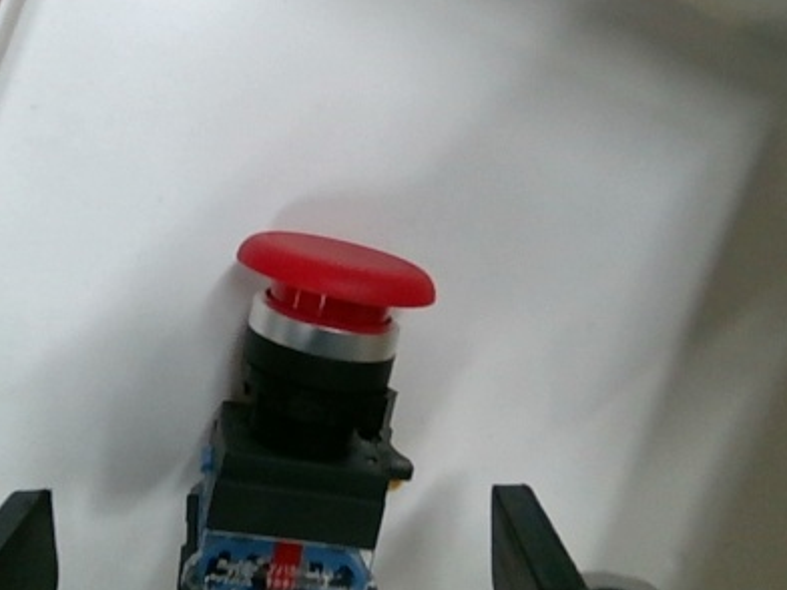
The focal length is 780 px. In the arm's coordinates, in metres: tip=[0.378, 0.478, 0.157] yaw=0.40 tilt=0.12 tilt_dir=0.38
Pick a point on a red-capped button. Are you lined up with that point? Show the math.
Red-capped button: at (304, 422)
Spot straight below the gripper: (272, 504)
Error right in the picture ≈ 0.005 m
Error up in the picture ≈ 0.025 m
Picture right, in the arm's axes = (cos(yaw), sin(yaw)) = (cos(0.40), sin(0.40)) = (0.921, 0.389)
Picture up, in the arm's axes = (-sin(yaw), cos(yaw)) = (-0.389, 0.921)
Move = error right * picture right + error up * picture up = 0.005 * (0.921, 0.389) + 0.025 * (-0.389, 0.921) = (-0.005, 0.025) m
New position = tip + move = (0.378, 0.478) + (-0.005, 0.025) = (0.373, 0.503) m
Length of the move = sqrt((-0.005)^2 + 0.025^2) = 0.025 m
Lined up (within 0.02 m)? 0.025 >= 0.02, so no
